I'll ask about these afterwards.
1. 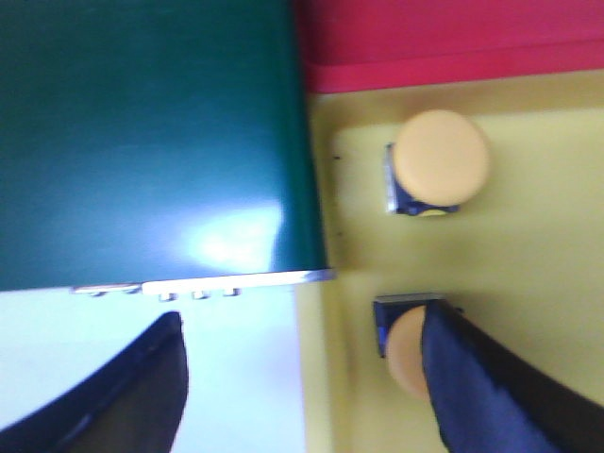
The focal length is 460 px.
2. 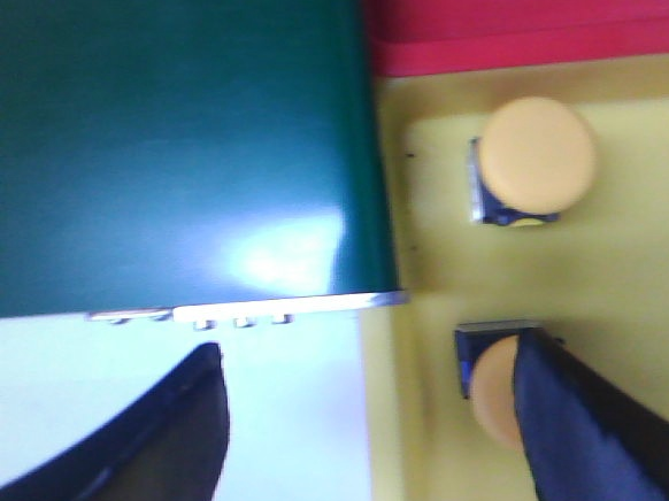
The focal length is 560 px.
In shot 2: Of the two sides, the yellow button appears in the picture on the right.
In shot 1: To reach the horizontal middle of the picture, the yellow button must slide left.
